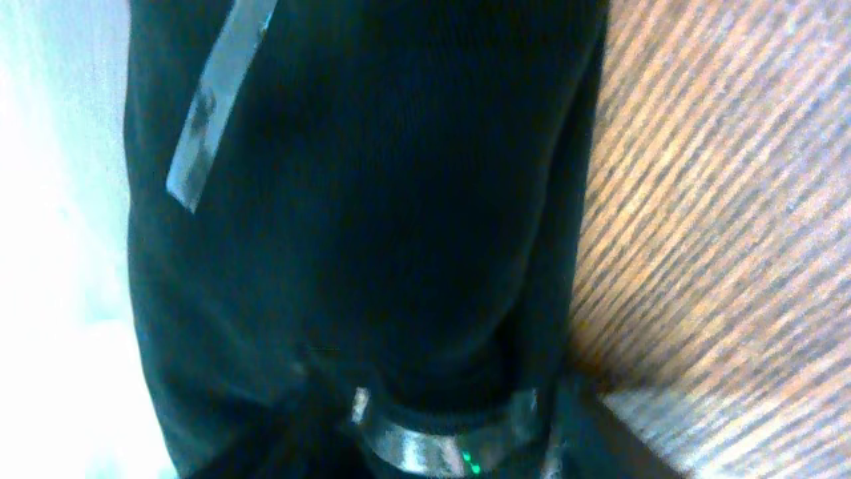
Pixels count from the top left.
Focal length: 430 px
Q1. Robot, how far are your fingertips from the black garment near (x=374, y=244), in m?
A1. 0.037

